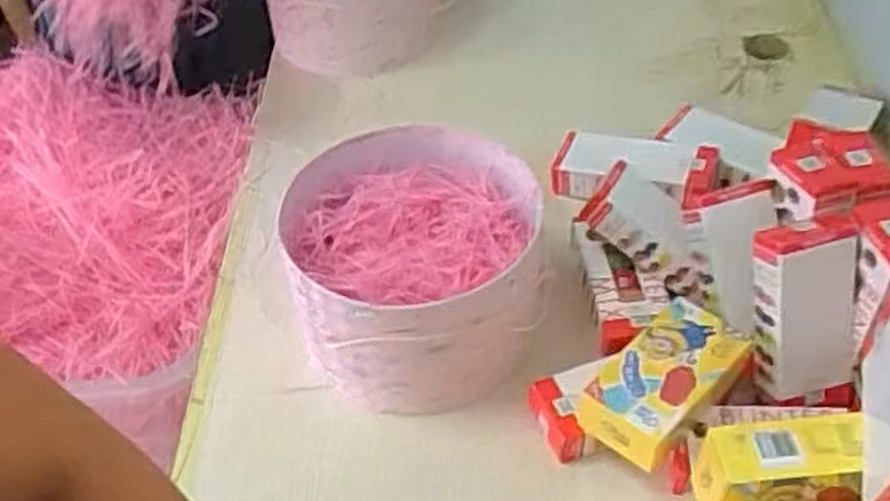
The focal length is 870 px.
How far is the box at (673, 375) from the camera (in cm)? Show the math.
Endpoints: (718, 317), (600, 446)
Real span: about 13.8 cm
Apparent span = sqrt((718 - 600)^2 + (446 - 317)^2) = 175 px
Distance = focal length * real span / apparent span = 870 * 13.8 / 175 = 68.6 cm
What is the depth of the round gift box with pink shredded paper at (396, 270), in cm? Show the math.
Endpoints: (410, 125), (410, 416)
Real span: about 26.1 cm
Apparent span = 416 - 125 = 291 px
Distance = focal length * real span / apparent span = 870 * 26.1 / 291 = 78.0 cm
